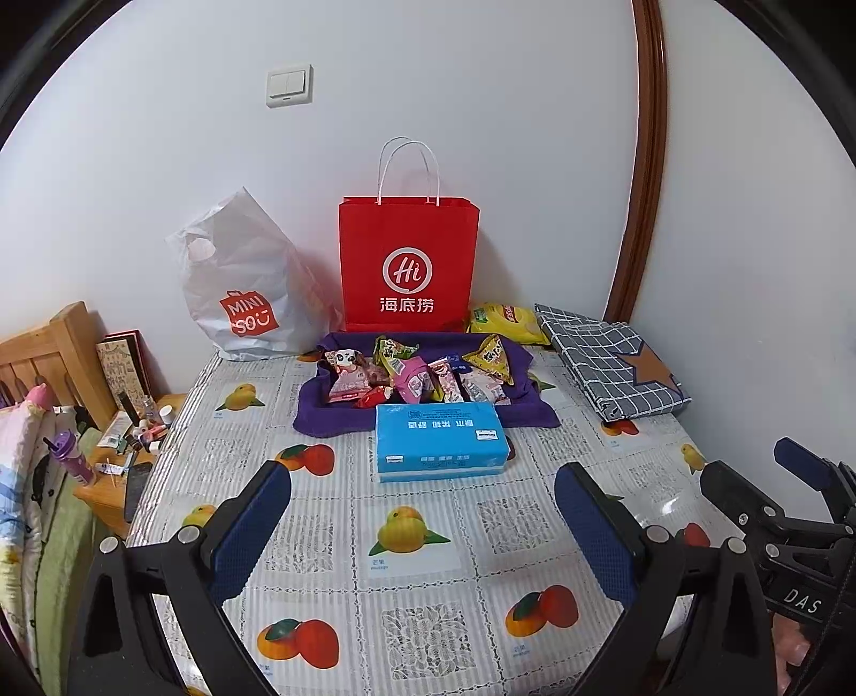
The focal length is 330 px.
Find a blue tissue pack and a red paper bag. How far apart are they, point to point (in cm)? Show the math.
Blue tissue pack: pixel (423, 440), depth ≈ 37.0 cm
Red paper bag: pixel (408, 252), depth ≈ 52.2 cm
Offset in the image plane ≈ 27.8 cm
Depth offset = 52.2 - 37.0 = 15.2 cm
Distance = sqrt(offset in the image plane^2 + depth offset^2) = sqrt(27.8^2 + 15.2^2) = 31.7 cm
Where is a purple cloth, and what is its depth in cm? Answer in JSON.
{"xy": [319, 419], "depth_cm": 42.7}
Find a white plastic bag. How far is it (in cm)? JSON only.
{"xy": [251, 293], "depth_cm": 47.3}
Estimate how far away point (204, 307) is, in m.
0.49
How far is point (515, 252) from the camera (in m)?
0.68
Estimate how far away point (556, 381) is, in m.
0.57
